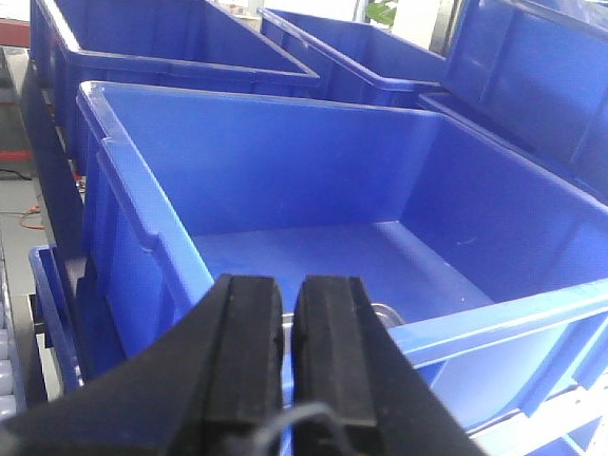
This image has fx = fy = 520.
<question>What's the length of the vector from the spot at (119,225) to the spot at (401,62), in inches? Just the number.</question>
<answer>32.2</answer>
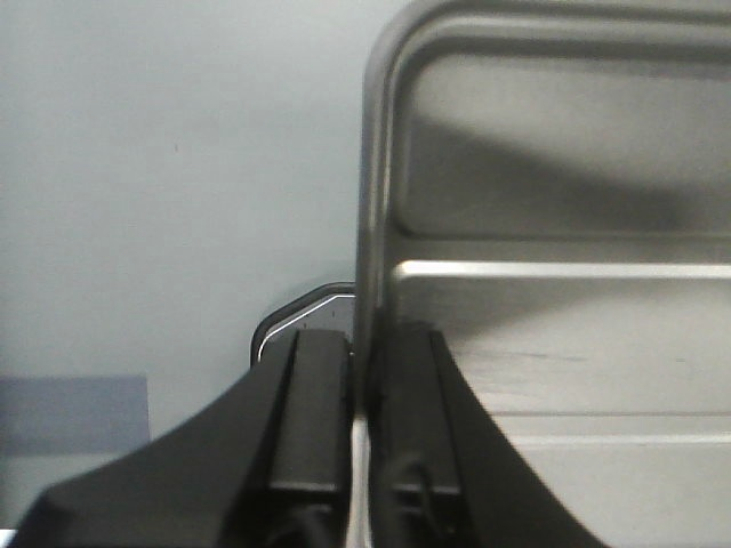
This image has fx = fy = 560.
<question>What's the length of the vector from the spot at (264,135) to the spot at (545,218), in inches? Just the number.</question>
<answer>32.6</answer>
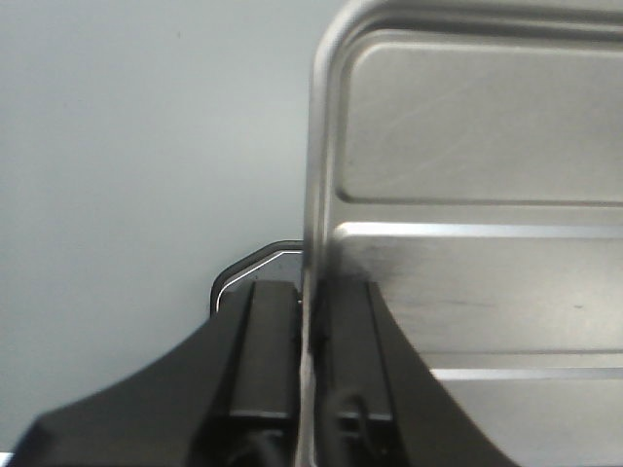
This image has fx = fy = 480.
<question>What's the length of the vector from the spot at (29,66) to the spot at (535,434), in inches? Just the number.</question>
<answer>40.3</answer>
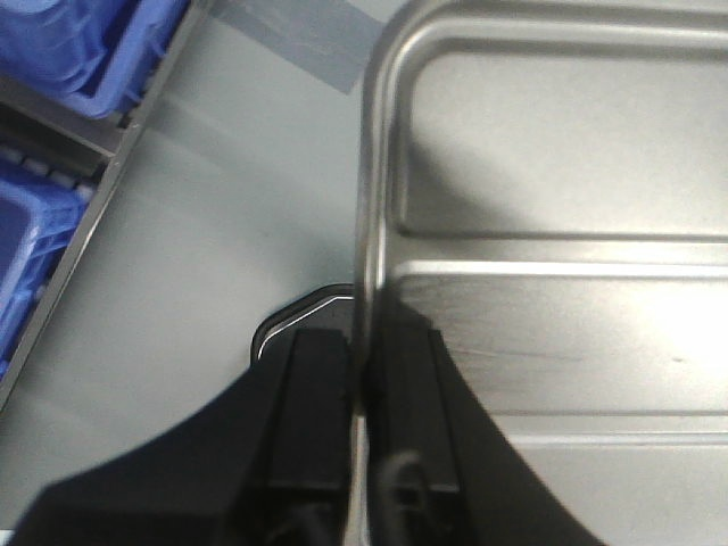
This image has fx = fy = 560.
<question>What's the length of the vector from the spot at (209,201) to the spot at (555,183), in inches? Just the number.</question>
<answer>33.0</answer>
